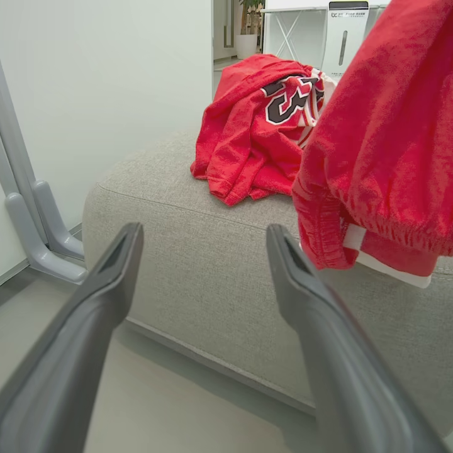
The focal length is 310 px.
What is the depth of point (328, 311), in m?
0.072
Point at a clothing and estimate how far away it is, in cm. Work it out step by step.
Position in the image: (260, 117)
Endpoints: (227, 204), (285, 60)
Size in pixels = √((285 - 227)² + (204 - 60)²) = 155 px
Real size ≈ 18.3 cm
Depth = focal length · real size / size in pixels = 310 · 18.3 / 155 = 36.6 cm
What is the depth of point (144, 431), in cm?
45.4
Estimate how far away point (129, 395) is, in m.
0.501
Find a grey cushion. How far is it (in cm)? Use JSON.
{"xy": [204, 304], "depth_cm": 38.2}
